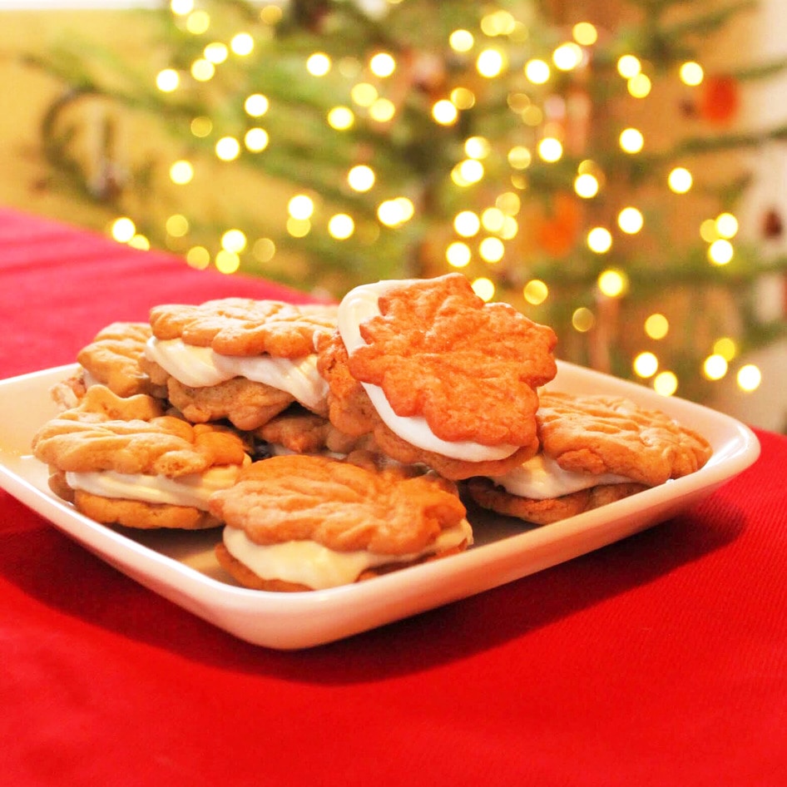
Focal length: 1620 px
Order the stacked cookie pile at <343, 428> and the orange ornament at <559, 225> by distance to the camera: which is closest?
the stacked cookie pile

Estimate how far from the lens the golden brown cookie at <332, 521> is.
43.6 cm

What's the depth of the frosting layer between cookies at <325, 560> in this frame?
43.2 cm

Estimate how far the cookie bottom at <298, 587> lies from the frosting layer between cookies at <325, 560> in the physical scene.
1.0 cm

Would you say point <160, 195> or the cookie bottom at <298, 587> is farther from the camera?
point <160, 195>

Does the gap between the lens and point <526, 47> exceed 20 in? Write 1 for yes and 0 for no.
1

